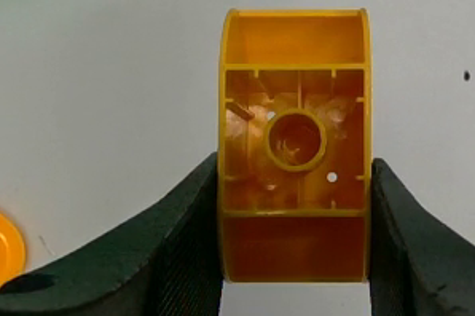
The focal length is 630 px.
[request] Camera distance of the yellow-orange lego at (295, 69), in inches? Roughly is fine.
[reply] 5 inches
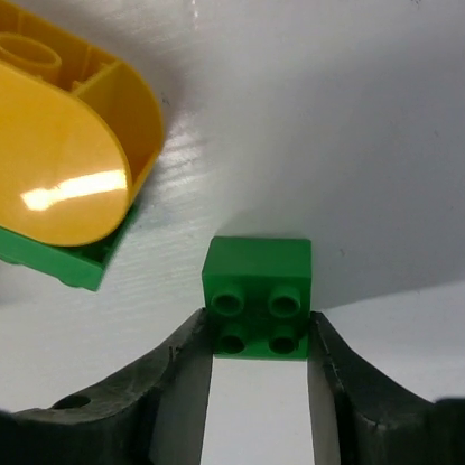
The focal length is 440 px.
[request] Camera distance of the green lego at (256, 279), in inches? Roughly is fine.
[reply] 5 inches
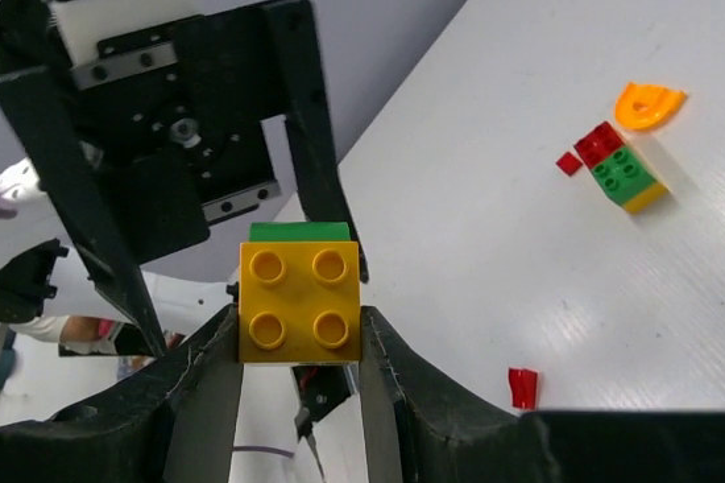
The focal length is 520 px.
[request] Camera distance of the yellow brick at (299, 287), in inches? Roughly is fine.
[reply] 5 inches
